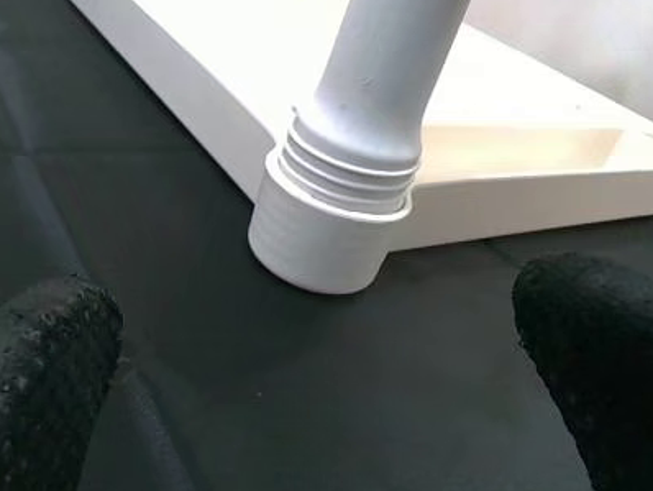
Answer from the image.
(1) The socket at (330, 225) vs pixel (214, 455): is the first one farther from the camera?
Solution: yes
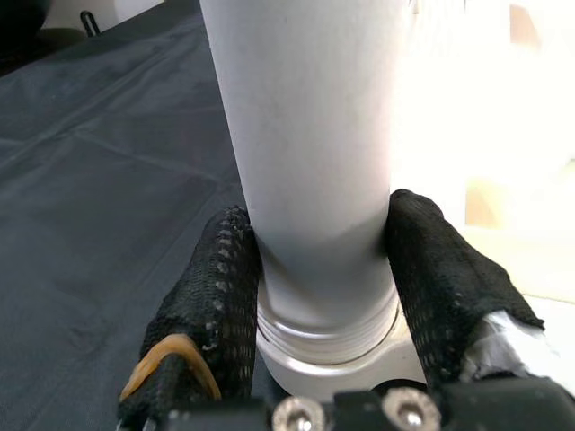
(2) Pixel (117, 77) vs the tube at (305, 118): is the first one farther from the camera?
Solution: yes
